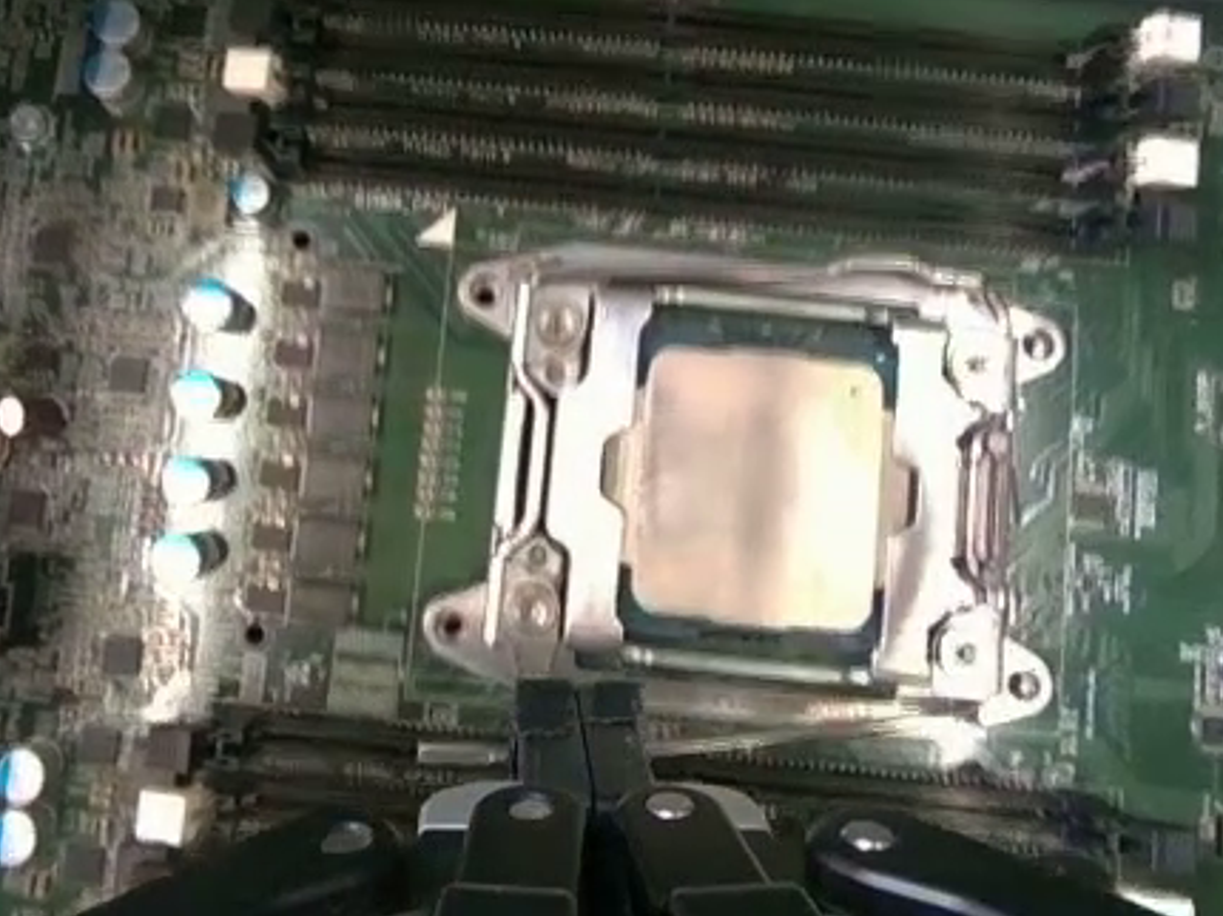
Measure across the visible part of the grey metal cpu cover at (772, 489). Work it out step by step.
Real span ≈ 8.4 cm
Edge pixels: (500, 461), (1013, 514)
Span in pixels = √((1013 − 500)² + (514 − 461)²) = 516 px
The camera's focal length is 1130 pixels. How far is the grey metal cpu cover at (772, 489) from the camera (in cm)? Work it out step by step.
Depth = focal length × real span / span in pixels = 1130 × 8.4 / 516 = 18.4 cm
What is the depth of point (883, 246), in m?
0.192
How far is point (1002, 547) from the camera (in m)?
0.182
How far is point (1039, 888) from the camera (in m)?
0.098
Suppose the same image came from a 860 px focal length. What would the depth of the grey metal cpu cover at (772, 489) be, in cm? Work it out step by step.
Depth = focal length × real span / span in pixels = 860 × 8.4 / 516 = 14.0 cm
